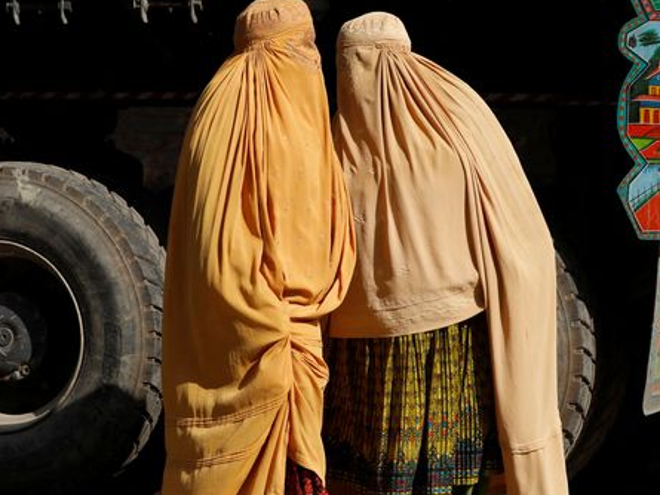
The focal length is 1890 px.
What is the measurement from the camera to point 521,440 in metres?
5.56

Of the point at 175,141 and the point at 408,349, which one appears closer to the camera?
the point at 408,349

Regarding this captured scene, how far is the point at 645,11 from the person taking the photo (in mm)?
6183

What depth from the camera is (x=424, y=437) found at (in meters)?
5.57

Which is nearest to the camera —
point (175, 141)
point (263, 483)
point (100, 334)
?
point (263, 483)

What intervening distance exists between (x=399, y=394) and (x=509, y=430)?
34cm

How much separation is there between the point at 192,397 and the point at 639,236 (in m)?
1.77

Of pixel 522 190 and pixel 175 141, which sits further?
pixel 175 141

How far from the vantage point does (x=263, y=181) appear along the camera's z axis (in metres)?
5.20

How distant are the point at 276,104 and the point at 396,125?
44 cm

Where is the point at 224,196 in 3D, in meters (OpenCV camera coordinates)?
(-0.29, -0.14, 5.22)

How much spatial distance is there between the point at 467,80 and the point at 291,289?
198cm

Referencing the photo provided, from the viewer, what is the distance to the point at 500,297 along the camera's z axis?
18.3 ft

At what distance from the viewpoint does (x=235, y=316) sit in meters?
5.13

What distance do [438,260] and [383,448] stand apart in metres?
0.58

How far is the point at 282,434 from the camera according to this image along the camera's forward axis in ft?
17.0

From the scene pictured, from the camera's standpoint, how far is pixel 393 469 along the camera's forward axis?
18.1 feet

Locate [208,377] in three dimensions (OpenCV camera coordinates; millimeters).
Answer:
(-334, 357, 5219)

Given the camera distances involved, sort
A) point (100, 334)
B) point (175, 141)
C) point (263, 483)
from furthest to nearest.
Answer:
point (175, 141) → point (100, 334) → point (263, 483)

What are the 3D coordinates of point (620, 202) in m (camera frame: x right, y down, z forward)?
(1.05, -0.16, 6.78)

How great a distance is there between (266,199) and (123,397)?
1.75 m

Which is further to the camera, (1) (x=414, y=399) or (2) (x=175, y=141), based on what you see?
(2) (x=175, y=141)

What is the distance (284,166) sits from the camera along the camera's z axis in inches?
206
